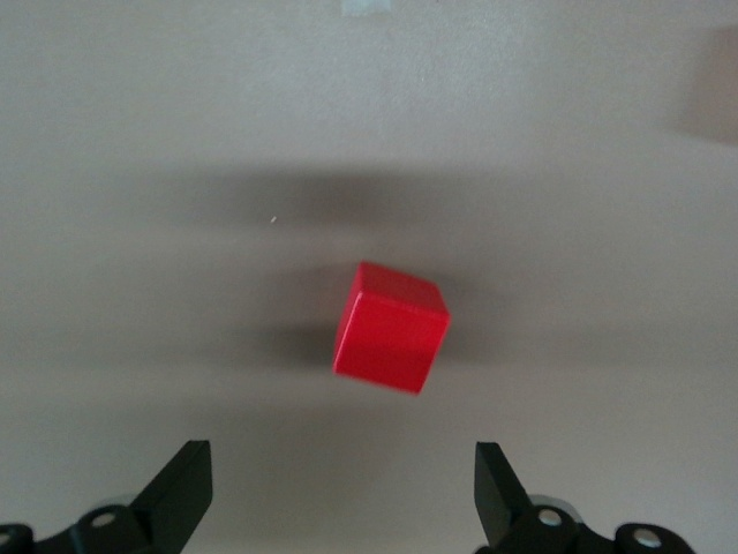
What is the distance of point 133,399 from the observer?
292mm

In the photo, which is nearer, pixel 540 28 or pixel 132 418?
pixel 540 28

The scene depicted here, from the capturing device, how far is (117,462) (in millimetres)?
308

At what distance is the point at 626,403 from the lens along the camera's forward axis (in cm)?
31.0

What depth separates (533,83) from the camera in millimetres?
237

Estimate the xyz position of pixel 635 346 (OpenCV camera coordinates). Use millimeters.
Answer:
(175, 43, 295)

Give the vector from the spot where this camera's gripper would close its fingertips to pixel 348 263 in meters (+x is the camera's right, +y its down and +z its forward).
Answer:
(-0.004, -0.073, 0.103)

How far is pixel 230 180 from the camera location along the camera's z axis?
0.810ft

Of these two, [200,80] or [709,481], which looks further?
[709,481]

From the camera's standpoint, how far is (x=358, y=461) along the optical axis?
316 millimetres

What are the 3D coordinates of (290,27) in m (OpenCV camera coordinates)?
(-0.041, -0.128, 0.223)

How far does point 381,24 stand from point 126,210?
171 mm

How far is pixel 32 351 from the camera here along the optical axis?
0.277 meters

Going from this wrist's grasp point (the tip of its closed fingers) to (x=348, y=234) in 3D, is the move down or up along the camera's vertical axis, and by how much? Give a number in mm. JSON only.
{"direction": "up", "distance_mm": 90}

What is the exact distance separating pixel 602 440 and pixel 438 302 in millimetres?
183

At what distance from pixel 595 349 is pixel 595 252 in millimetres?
68

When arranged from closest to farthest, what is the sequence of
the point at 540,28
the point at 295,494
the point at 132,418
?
the point at 540,28
the point at 132,418
the point at 295,494

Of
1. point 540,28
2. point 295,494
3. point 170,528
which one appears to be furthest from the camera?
point 295,494

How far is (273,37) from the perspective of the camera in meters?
0.224

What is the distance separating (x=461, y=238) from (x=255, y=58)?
14.8cm

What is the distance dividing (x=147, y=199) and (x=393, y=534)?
0.295 metres

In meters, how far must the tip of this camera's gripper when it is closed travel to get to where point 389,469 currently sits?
0.173

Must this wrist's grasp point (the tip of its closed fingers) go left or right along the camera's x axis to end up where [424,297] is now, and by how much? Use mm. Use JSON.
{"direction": "right", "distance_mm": 39}

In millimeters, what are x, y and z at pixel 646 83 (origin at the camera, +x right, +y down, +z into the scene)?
(148, -107, 239)

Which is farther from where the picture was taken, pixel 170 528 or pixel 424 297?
pixel 424 297

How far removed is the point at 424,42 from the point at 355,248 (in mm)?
115

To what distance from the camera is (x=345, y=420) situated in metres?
0.304
